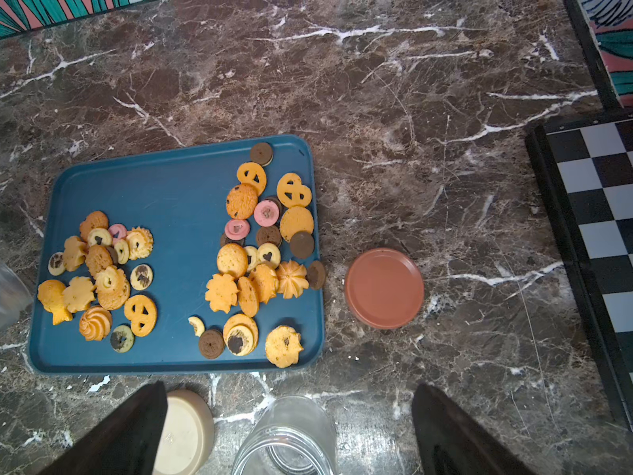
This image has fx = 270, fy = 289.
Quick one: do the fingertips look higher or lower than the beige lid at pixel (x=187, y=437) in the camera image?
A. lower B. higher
B.
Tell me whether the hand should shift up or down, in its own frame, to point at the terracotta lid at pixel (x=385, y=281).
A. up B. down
B.
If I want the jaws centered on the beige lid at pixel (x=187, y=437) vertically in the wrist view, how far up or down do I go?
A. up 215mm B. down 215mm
B.
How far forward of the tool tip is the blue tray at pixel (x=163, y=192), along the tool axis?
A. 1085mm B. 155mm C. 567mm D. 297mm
D.
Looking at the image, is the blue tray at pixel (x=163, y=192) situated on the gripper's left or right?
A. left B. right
A.
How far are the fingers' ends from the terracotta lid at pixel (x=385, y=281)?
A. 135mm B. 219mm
B.
